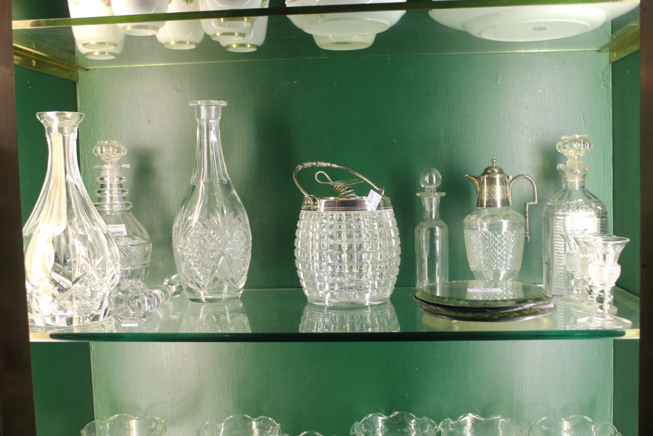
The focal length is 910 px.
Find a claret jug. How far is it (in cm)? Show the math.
Position in the image: (495, 225)
Endpoints: (494, 279), (495, 159)
Size in pixels = sqrt((495 - 494)^2 + (279 - 159)^2) = 120 px
True size: about 17.5 cm
Depth = focal length * true size / size in pixels = 910 * 17.5 / 120 = 132.7 cm
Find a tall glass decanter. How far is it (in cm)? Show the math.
Position in the image: (66, 239)
Endpoints: (60, 112), (72, 323)
Size in pixels = sqrt((72 - 60)^2 + (323 - 112)^2) = 211 px
True size: about 28.1 cm
Depth = focal length * true size / size in pixels = 910 * 28.1 / 211 = 121.2 cm
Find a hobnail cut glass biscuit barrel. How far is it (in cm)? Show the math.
Position in the image: (346, 246)
Endpoints: (328, 163), (359, 304)
Size in pixels = sqrt((359 - 328)^2 + (304 - 163)^2) = 144 px
True size: about 19.9 cm
Depth = focal length * true size / size in pixels = 910 * 19.9 / 144 = 125.8 cm
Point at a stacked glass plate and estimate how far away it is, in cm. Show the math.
Position in the image: (485, 300)
Endpoints: (414, 298), (554, 306)
Size in pixels = sqrt((554 - 414)^2 + (306 - 298)^2) = 140 px
True size: about 18.3 cm
Depth = focal length * true size / size in pixels = 910 * 18.3 / 140 = 119.0 cm
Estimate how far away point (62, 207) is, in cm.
121.1
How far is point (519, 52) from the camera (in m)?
1.386
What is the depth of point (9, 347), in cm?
110.2
